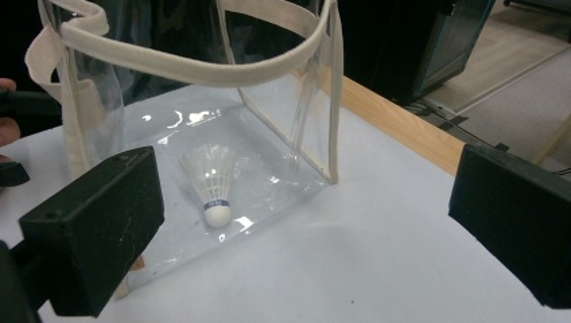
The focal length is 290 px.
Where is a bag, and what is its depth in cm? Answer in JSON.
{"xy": [202, 78], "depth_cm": 12.4}
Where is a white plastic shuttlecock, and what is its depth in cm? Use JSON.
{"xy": [209, 163], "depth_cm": 36.4}
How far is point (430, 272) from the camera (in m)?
0.268
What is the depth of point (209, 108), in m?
0.451
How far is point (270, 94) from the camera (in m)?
0.462
